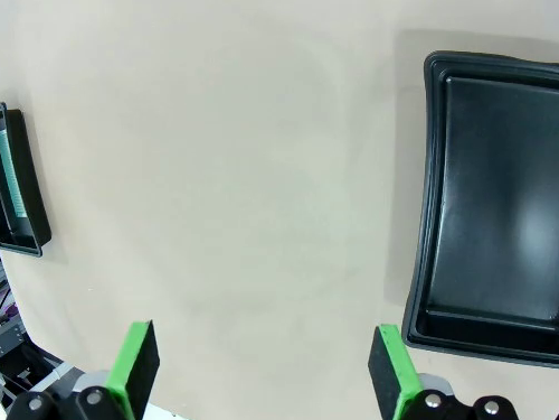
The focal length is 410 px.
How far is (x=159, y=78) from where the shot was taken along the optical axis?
0.31 metres

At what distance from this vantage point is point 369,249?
0.28m

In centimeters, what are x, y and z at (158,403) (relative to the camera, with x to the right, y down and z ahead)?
(-15.9, 25.6, 47.1)

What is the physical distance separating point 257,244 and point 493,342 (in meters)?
0.20

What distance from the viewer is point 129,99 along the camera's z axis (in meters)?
0.33

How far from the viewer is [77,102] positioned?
0.35 m

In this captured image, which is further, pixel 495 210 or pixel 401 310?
pixel 401 310

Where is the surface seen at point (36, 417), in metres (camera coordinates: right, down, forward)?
(-0.060, 0.051, 0.077)

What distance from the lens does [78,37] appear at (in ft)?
1.07

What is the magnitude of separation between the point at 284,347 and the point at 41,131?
348 mm

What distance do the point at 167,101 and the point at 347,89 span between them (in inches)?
5.83

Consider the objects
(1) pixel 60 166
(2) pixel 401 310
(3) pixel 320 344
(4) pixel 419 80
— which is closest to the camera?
(4) pixel 419 80

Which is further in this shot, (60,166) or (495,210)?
(60,166)

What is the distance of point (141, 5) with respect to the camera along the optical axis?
29.0cm

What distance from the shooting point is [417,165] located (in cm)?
25.0

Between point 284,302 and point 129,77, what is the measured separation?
23.5 centimetres

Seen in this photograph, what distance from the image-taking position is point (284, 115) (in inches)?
10.87

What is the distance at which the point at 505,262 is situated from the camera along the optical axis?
24.2 centimetres

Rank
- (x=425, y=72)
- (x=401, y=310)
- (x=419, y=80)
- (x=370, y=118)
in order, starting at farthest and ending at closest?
1. (x=401, y=310)
2. (x=370, y=118)
3. (x=419, y=80)
4. (x=425, y=72)

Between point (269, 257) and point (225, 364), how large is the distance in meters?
0.14

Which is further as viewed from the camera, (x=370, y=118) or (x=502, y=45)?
(x=370, y=118)

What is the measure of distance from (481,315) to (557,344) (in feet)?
0.21

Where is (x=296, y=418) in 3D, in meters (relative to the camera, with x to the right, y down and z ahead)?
(0.020, 0.212, 0.373)
